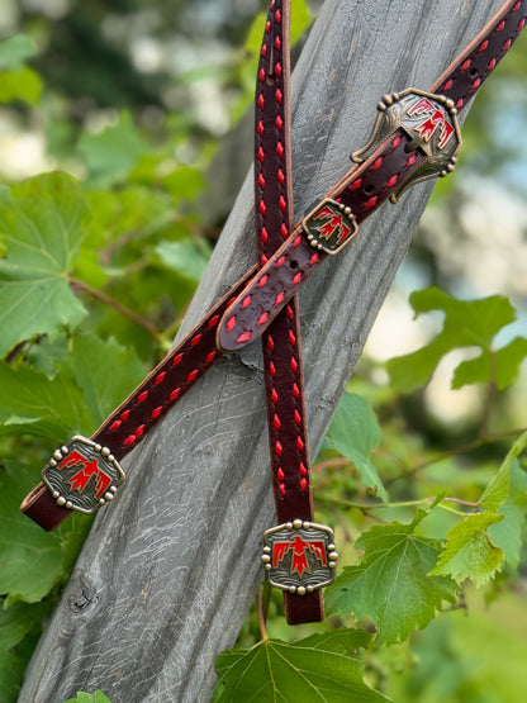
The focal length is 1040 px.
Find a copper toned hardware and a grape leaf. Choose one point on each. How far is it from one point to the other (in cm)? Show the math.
Copper toned hardware: pixel (421, 131), depth ≈ 42.9 cm
Grape leaf: pixel (461, 335), depth ≈ 61.7 cm
Difference in the image plane ≈ 9.6 cm
Depth difference = 61.7 − 42.9 = 18.8 cm
Total distance = √(difference in the image plane² + depth difference²) = √(9.6² + 18.8²) = 21.1 cm
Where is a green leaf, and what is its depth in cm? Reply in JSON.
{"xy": [393, 582], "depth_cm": 48.0}
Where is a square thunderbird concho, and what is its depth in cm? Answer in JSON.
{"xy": [82, 475], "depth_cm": 45.1}
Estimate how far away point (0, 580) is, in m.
0.487
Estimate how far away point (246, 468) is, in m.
0.459
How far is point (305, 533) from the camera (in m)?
0.444
